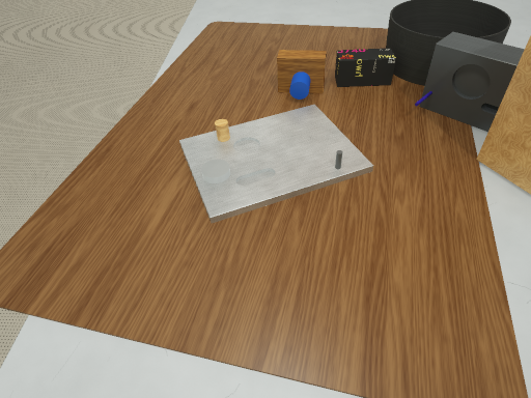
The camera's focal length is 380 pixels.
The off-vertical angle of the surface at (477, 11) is 2 degrees.
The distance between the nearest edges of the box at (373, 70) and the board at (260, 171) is 6.6 centimetres.
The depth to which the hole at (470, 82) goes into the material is 0.6 centimetres.
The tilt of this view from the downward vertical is 45 degrees.
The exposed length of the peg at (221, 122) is 2.2 centimetres.
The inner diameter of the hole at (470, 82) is 4.1 centimetres.
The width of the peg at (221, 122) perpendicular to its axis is 1.5 centimetres.
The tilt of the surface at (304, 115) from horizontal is 0 degrees.
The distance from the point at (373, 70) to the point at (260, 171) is 23.8 centimetres.
